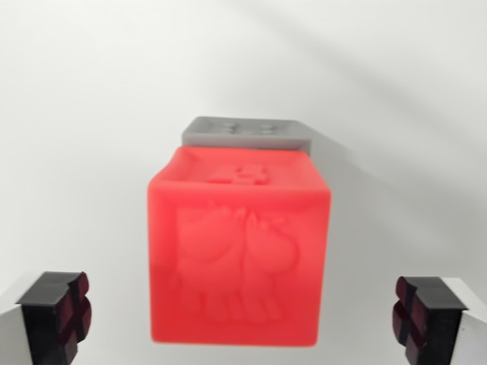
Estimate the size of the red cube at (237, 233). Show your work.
Real size ≈ 7.0 cm
Edges: (235, 343), (240, 149)
Apparent size = √((240 − 235)² + (343 − 149)²) = 194 px
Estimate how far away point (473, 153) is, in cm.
20.9
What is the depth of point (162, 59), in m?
0.195
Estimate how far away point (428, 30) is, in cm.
19.2
